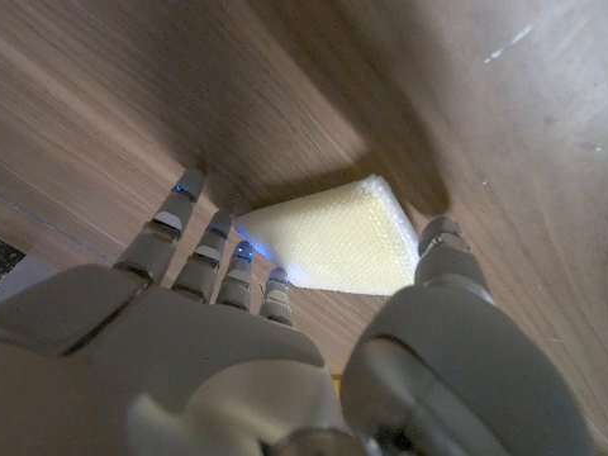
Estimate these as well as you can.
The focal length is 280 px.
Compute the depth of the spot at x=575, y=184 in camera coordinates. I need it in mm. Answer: About 126 mm from the camera.
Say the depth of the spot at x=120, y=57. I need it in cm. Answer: The camera is 13.5 cm from the spot at x=120, y=57.
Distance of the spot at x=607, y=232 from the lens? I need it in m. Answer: Roughly 0.138 m.
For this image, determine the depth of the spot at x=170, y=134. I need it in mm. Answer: It's 164 mm away.
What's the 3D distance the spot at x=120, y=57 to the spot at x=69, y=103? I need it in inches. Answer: They're about 2.6 in apart.
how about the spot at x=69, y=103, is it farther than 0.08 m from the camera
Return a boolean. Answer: true
